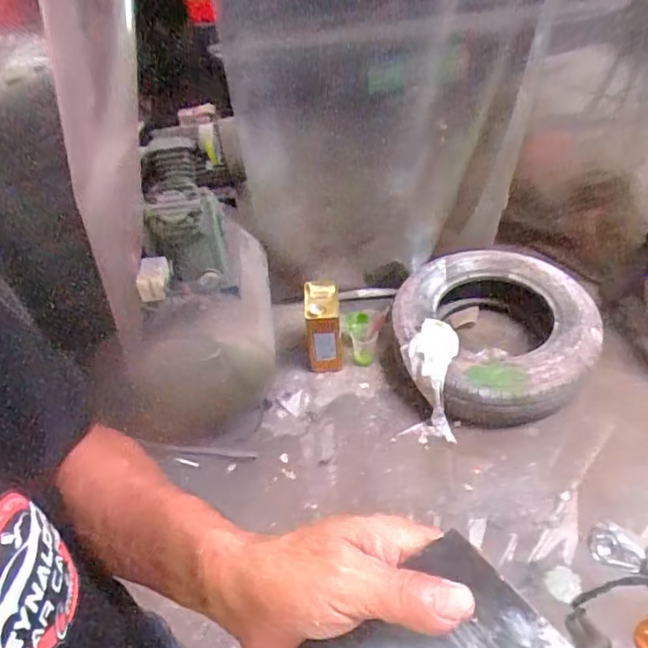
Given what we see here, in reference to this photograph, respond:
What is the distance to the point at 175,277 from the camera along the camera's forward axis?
1.276m

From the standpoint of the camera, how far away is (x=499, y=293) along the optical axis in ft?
5.872

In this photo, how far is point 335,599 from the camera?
24.5 cm

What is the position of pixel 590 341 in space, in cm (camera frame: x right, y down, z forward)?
(74.4, 4.9, 152.9)

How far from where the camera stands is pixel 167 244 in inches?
49.10

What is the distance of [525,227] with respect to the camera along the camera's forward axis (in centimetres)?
212.1

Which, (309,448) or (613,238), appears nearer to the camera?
(309,448)

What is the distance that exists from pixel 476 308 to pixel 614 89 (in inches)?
45.72

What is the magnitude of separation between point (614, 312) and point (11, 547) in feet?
6.710

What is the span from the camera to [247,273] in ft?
5.264

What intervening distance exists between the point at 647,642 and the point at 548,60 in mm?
2124

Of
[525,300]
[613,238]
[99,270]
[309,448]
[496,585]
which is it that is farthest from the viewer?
[613,238]

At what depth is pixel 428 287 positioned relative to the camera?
1.755 meters

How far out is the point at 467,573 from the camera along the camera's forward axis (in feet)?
0.871

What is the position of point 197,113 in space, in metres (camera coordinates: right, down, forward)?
(-0.337, -0.563, 1.468)

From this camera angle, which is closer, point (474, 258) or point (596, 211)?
point (474, 258)

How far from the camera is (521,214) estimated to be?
2072 millimetres

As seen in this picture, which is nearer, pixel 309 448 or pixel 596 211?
pixel 309 448

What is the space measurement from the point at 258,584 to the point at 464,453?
1.398 meters

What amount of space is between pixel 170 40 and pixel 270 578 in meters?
1.638

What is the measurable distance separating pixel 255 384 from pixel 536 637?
3.824ft

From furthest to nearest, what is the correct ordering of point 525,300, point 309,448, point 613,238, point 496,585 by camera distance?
point 613,238 → point 525,300 → point 309,448 → point 496,585

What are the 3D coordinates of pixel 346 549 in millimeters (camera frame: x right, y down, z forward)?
(11, 108, 261)
